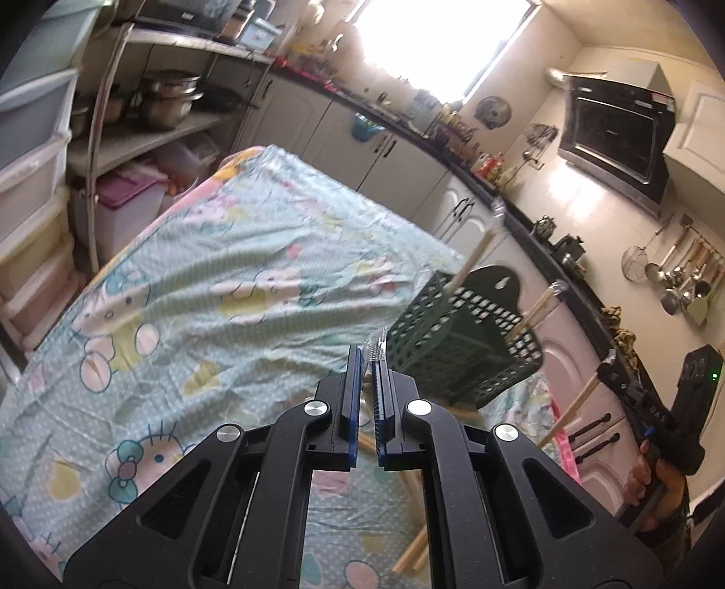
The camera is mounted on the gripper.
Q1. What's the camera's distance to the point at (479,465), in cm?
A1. 6.2 cm

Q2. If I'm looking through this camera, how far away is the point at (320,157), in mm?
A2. 1523 mm

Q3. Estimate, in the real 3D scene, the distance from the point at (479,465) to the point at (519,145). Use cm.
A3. 245.6 cm

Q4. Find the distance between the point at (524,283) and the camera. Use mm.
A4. 806 mm

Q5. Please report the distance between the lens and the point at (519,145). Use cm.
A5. 179.6 cm

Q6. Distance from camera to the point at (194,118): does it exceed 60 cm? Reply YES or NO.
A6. YES

